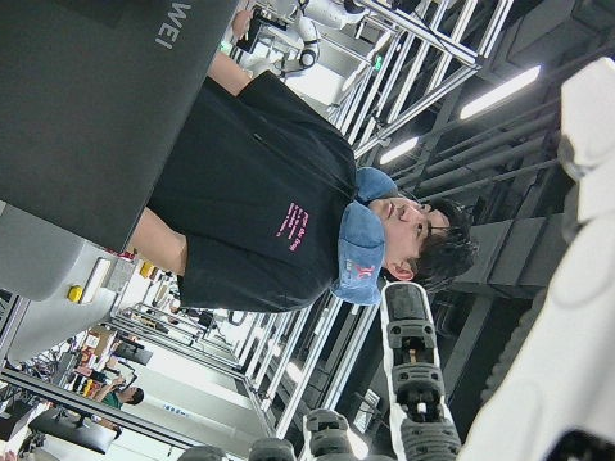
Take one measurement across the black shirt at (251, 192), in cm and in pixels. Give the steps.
True size ≈ 50.2 cm
Endpoints: (243, 310), (260, 76)
Size in pixels = sqrt((260 - 243)^2 + (310 - 76)^2) = 235 px
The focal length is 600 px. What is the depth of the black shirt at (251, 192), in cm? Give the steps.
Depth = focal length * true size / size in pixels = 600 * 50.2 / 235 = 128.2 cm
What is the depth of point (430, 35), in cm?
223.7
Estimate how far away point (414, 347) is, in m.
0.208
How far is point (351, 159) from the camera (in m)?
1.330
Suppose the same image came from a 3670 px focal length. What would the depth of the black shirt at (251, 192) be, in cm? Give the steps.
Depth = focal length * true size / size in pixels = 3670 * 50.2 / 235 = 784.0 cm
